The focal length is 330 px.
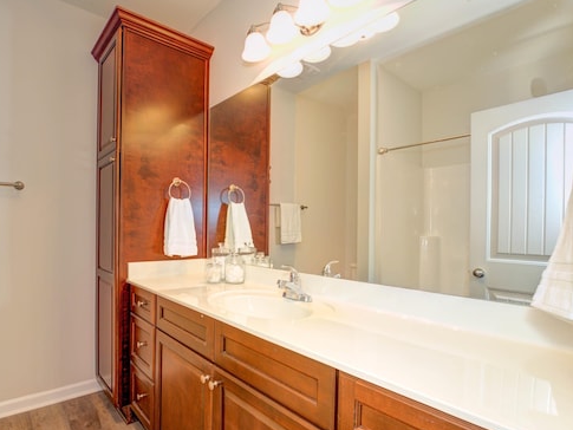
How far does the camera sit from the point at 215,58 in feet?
6.95

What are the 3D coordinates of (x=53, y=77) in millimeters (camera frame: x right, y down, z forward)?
(-1490, -876, 1984)

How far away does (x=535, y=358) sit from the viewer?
85 centimetres

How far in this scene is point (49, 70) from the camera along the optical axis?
197 centimetres

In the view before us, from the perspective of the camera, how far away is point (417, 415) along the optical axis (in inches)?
25.4

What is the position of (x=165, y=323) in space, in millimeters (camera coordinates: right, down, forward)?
(-548, 489, 1399)

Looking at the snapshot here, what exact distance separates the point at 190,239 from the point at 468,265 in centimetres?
143

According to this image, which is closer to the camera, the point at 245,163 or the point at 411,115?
the point at 411,115

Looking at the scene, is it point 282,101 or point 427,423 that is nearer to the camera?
point 427,423

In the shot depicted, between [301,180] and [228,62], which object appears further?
[228,62]

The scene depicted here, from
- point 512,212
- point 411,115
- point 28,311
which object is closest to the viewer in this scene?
point 512,212

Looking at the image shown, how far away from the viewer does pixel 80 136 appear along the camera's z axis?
6.78ft

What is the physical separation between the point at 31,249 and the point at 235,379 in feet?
5.51

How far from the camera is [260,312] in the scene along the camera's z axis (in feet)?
4.76

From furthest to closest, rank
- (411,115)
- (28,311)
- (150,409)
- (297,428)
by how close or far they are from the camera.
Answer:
1. (28,311)
2. (150,409)
3. (411,115)
4. (297,428)

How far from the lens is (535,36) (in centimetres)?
101

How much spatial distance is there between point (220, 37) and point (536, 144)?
1826mm

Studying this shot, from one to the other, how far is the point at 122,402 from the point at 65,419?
1.13 ft

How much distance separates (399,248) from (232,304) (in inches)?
28.7

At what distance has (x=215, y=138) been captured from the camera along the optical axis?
2085mm

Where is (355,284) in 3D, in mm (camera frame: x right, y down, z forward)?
(264, 278, 1318)

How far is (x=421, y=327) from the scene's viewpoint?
106 centimetres

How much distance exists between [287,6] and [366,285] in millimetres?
1342
